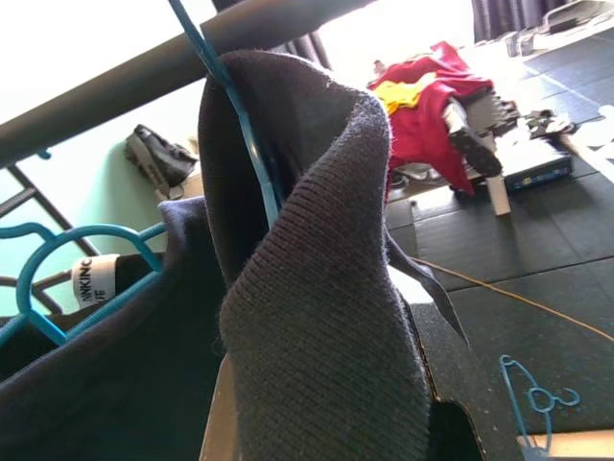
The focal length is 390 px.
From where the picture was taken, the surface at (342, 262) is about 64 mm away.
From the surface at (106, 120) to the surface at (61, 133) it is 27 mm.
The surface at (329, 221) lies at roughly 65 mm from the camera.
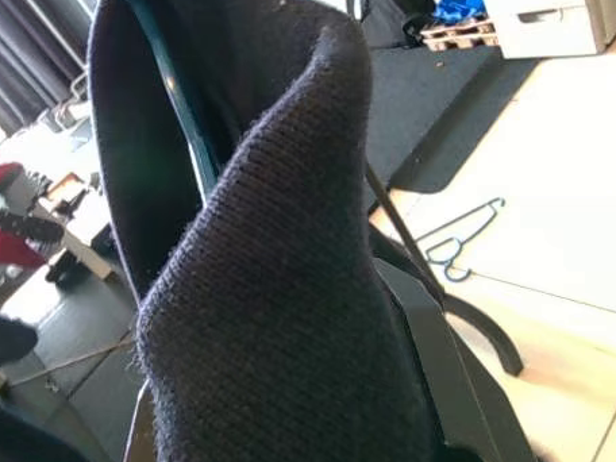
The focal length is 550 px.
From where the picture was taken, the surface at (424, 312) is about 77 mm away.
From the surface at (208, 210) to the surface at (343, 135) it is 18 mm.
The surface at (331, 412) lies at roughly 59 mm from the camera.
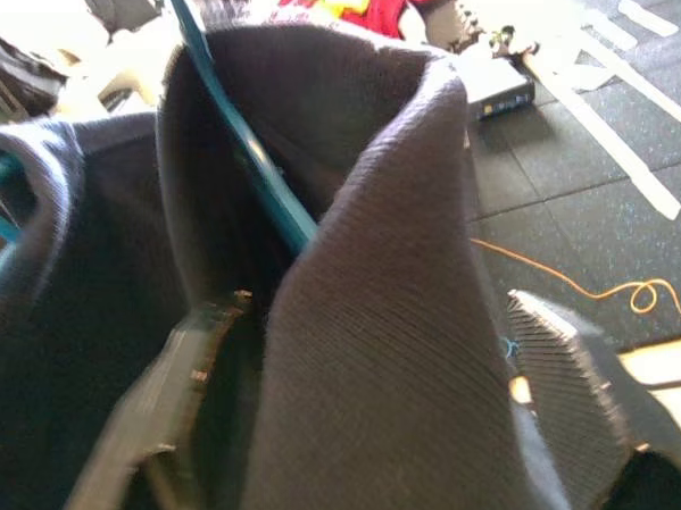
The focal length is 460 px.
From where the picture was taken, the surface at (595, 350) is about 81 mm away.
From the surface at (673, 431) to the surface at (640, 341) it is 940 mm.
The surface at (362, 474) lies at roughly 73 mm from the camera.
